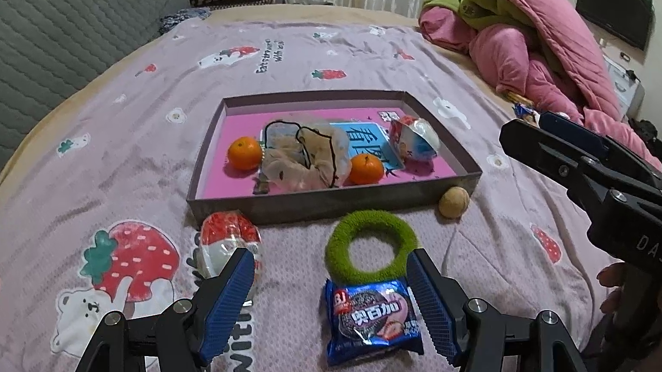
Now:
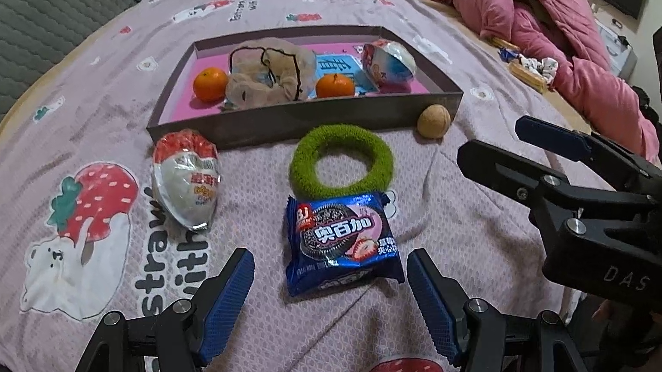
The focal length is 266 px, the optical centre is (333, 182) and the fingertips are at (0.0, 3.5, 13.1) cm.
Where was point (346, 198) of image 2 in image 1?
[377, 284]
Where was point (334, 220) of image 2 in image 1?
[368, 304]
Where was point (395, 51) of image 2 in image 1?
[422, 130]
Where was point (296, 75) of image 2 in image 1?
[332, 159]
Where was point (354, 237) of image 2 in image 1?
[384, 319]
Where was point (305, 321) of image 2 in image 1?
out of view
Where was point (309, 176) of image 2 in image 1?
[344, 262]
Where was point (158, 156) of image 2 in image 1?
[205, 238]
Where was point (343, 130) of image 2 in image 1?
[375, 217]
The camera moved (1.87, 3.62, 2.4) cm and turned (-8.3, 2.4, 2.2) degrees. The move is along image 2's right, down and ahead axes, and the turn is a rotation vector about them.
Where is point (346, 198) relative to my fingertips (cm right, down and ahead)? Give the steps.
Same point in image 1: (377, 284)
Lens distortion: too large to triangulate
Estimated depth ≈ 16.9 cm
Right of the camera = (x - centre x) × depth / focal length = (346 - 333) × 16.9 / 266 = 0.8 cm
Down from the camera = (y - centre y) × depth / focal length = (198 - 182) × 16.9 / 266 = 1.0 cm
Offset = (right, down, depth) - fingertips = (0.8, 1.0, 16.9) - (0.0, 3.5, 13.1) = (0.8, -2.5, 3.8) cm
Is that point where the fingertips would close? no
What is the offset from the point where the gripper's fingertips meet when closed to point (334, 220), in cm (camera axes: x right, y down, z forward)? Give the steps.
Same point in image 1: (368, 304)
Lens distortion: too large to triangulate
Estimated depth ≈ 15.7 cm
Right of the camera = (x - centre x) × depth / focal length = (334 - 333) × 15.7 / 266 = 0.1 cm
Down from the camera = (y - centre y) × depth / focal length = (220 - 182) × 15.7 / 266 = 2.2 cm
Offset = (right, down, depth) - fingertips = (0.1, 2.2, 15.7) - (0.0, 3.5, 13.1) = (0.1, -1.3, 2.6) cm
Is that point where the fingertips would close? no
